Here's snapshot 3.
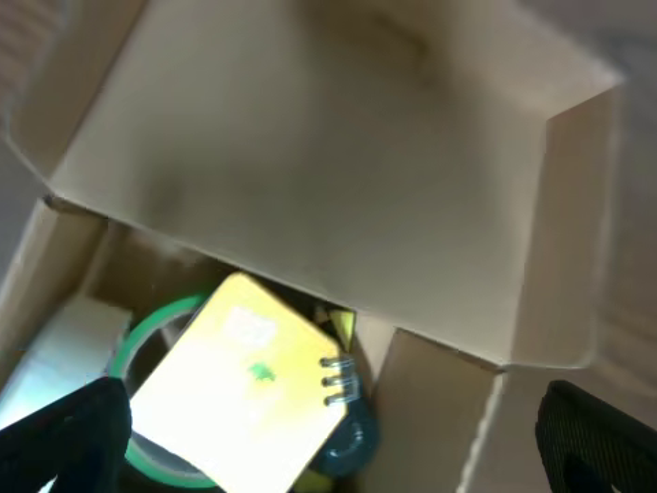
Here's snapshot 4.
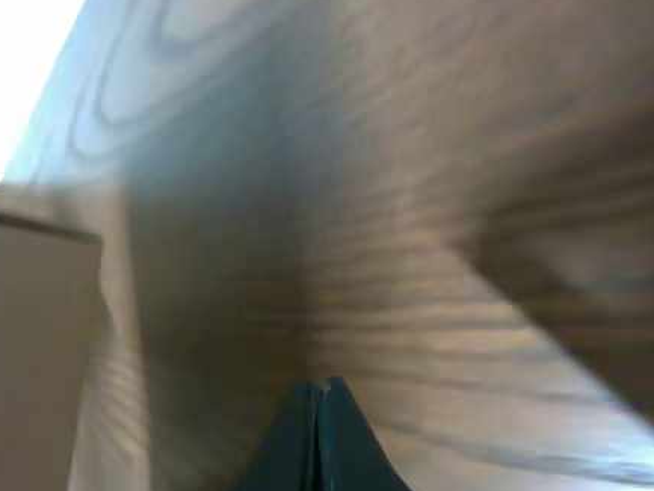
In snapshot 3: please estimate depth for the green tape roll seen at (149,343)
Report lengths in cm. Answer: 20 cm.
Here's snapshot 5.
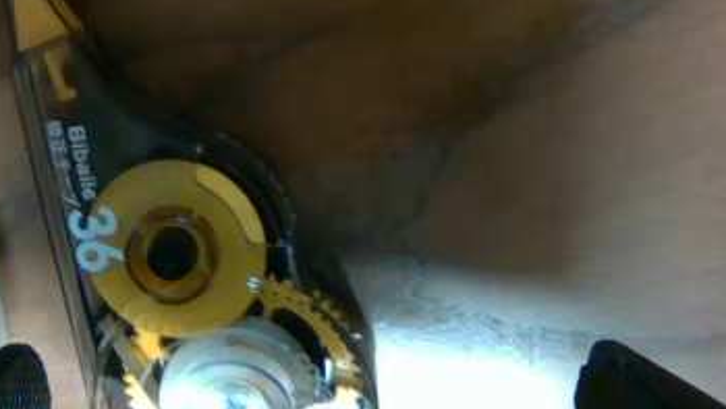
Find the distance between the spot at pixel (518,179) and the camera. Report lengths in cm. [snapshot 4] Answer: 11 cm.
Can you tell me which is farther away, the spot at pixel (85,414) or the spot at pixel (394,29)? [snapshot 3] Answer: The spot at pixel (394,29).
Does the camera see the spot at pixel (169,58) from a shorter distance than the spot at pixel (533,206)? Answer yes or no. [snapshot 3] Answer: Yes.
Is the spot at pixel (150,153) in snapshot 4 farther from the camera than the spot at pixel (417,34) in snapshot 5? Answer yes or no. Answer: Yes.
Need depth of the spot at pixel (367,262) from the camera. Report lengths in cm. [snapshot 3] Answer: 18 cm.
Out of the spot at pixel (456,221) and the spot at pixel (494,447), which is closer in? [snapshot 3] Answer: The spot at pixel (456,221).
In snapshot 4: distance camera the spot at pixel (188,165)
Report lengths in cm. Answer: 24 cm.
